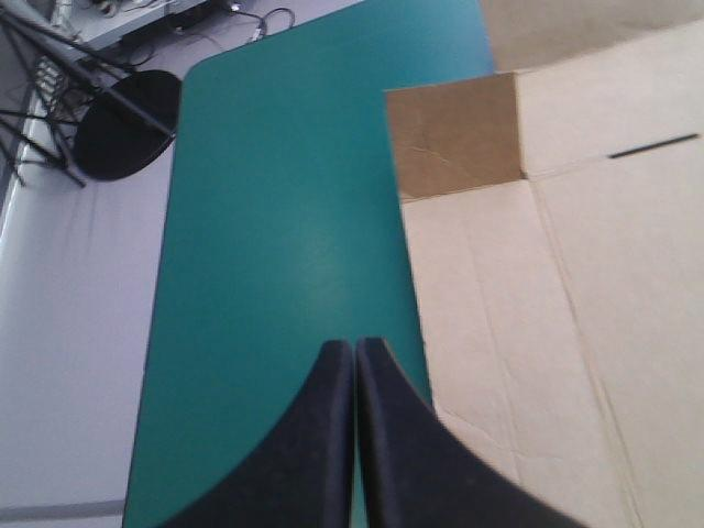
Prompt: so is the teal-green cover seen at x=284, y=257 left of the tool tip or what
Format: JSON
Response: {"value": true}

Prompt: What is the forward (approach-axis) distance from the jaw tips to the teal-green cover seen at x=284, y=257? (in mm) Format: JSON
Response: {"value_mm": 347}

